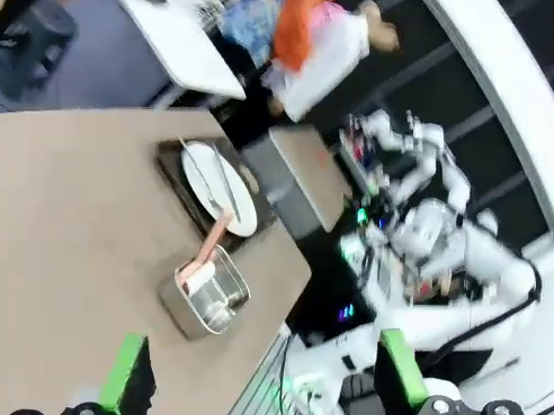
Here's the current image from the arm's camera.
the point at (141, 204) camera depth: 0.7 m.
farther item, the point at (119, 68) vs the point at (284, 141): The point at (119, 68).
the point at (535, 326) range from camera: 2.7 m.
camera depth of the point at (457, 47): 3.4 m.
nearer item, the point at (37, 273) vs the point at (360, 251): The point at (37, 273).
